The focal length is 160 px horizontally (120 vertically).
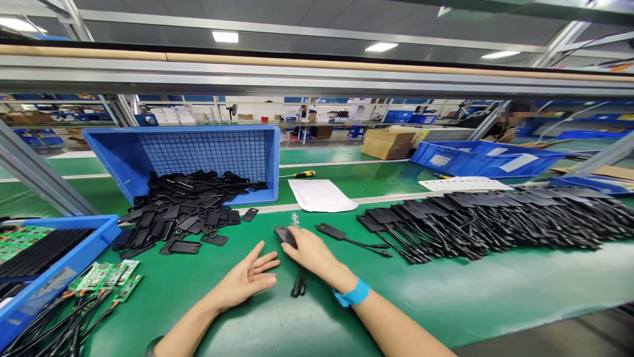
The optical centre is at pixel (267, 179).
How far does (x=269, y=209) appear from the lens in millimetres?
541

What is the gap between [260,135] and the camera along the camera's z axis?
59.3cm

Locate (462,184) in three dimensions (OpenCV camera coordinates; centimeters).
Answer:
(93.9, 3.5, 75.5)

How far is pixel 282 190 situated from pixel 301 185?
0.353 ft

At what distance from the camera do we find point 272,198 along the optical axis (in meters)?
0.59

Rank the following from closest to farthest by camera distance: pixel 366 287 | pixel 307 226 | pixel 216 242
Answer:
pixel 366 287, pixel 216 242, pixel 307 226

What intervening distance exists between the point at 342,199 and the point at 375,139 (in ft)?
2.72

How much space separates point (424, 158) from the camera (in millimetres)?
1016

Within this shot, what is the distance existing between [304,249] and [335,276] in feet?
0.23

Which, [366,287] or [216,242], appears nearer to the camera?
[366,287]

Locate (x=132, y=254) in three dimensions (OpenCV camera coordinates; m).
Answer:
(-0.333, 0.245, 0.384)

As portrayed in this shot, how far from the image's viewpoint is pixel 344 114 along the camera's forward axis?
4.90 meters

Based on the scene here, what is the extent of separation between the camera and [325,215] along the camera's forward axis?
1.690 feet

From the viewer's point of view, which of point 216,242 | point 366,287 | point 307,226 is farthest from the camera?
point 307,226

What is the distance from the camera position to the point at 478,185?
73.2 cm

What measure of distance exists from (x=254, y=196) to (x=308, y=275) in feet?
1.15

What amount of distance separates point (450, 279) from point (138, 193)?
880 millimetres

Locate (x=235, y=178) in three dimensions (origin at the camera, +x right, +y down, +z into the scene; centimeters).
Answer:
(-14.3, -0.2, 68.6)

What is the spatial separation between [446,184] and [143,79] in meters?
1.21

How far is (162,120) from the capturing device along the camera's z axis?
3.17m

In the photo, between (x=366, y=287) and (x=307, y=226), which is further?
(x=307, y=226)

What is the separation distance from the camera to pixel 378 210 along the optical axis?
1.680 feet
